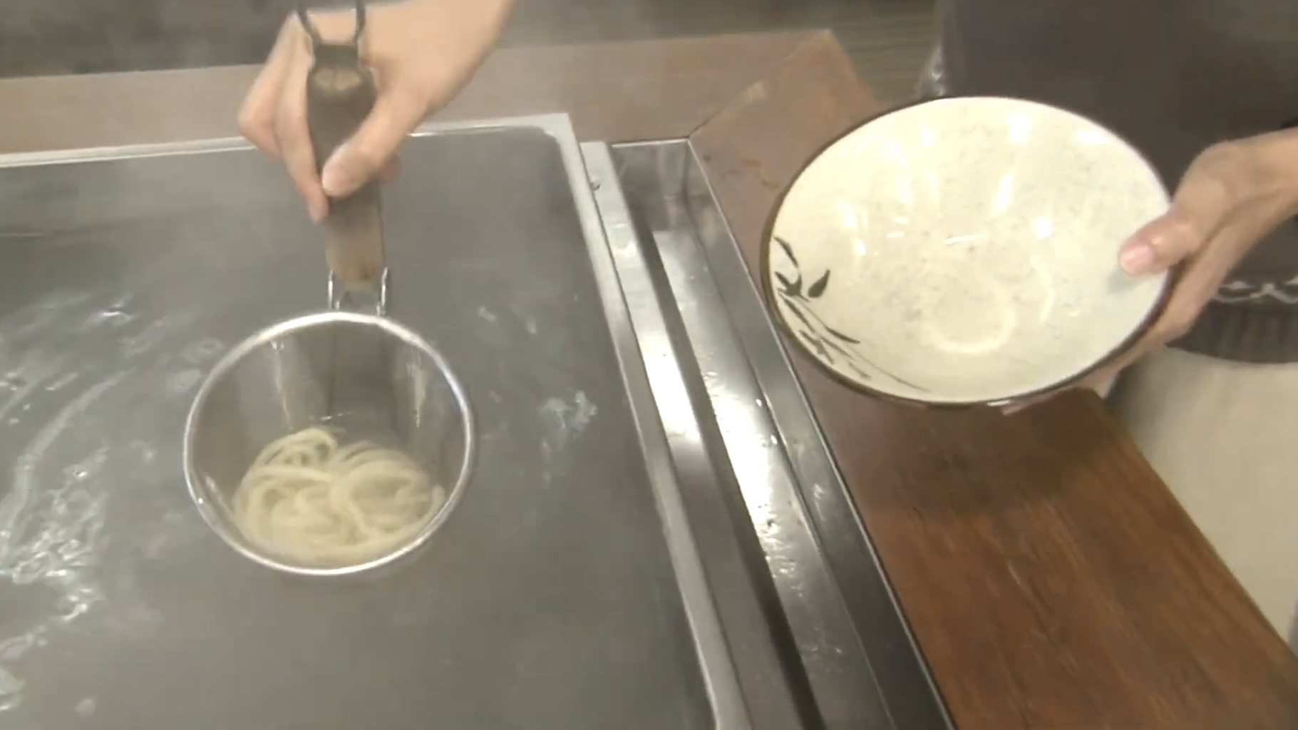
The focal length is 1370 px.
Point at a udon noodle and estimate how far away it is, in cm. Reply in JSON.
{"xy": [333, 499], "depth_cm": 70.1}
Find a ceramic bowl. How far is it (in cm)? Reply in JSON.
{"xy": [963, 251], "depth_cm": 69.6}
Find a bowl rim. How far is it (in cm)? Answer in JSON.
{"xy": [950, 405], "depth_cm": 57.6}
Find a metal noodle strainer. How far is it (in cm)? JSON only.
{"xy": [333, 342], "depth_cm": 71.7}
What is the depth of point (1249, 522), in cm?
77.7
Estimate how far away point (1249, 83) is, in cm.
67.1
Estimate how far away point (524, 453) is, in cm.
70.4
